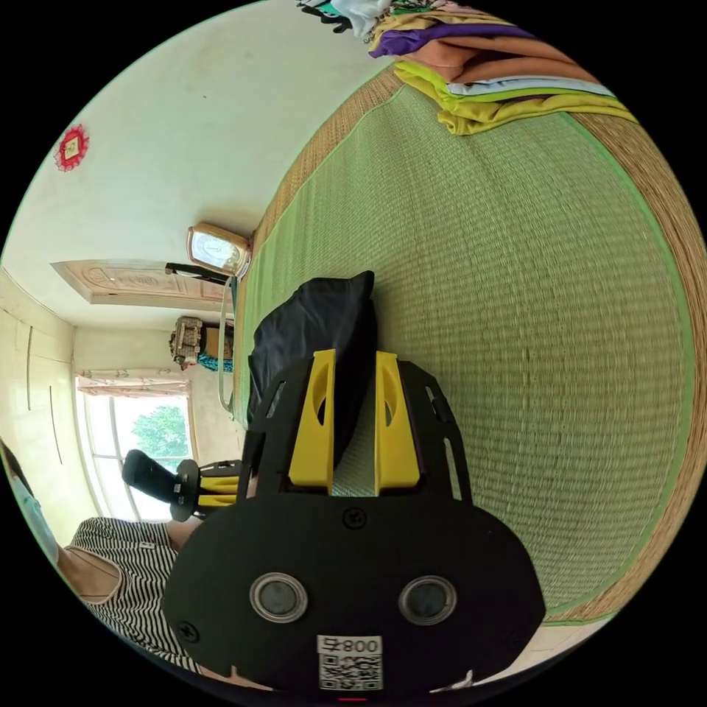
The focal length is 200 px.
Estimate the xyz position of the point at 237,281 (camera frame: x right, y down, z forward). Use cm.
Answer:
(-79.2, -56.1, 125.4)

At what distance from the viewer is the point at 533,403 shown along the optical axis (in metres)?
0.110

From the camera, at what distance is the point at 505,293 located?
12.8 centimetres

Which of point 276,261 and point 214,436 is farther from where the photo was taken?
point 214,436

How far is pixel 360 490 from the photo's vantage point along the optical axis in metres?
0.239

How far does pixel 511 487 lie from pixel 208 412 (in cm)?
378.3

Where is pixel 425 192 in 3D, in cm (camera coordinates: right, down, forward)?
(8.5, -19.1, 17.7)

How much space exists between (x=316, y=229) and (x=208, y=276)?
1.441 metres

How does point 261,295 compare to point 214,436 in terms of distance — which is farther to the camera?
point 214,436

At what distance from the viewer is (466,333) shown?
0.155 meters

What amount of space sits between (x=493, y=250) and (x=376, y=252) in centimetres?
14.5

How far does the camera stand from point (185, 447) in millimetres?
2670

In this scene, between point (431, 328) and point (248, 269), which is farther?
point (248, 269)

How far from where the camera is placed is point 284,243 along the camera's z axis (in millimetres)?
536

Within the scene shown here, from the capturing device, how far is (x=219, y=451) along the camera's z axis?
2921 millimetres

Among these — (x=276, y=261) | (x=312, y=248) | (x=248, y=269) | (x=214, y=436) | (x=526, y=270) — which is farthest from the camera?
(x=214, y=436)

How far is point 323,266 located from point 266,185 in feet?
2.496

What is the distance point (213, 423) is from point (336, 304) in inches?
143.90

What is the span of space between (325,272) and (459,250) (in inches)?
9.73

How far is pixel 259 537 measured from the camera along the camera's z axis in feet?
0.126

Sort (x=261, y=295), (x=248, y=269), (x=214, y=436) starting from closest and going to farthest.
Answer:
(x=261, y=295) < (x=248, y=269) < (x=214, y=436)

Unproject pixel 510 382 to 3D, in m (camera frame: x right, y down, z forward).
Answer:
(0.119, 0.015, 0.125)

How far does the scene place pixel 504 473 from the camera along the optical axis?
11.8cm
